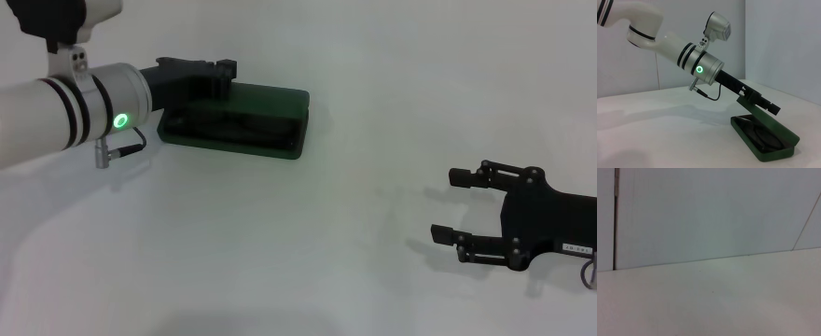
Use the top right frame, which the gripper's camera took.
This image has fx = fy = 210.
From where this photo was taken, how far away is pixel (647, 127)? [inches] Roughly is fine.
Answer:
Roughly 18 in
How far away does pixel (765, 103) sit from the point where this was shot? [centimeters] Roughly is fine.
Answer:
Roughly 39 cm
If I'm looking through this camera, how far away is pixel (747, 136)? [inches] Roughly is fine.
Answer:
Roughly 15 in
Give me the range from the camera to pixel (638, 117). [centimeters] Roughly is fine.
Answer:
Roughly 51 cm
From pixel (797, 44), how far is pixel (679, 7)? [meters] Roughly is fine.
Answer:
Roughly 0.39 m
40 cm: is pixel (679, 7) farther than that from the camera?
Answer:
Yep
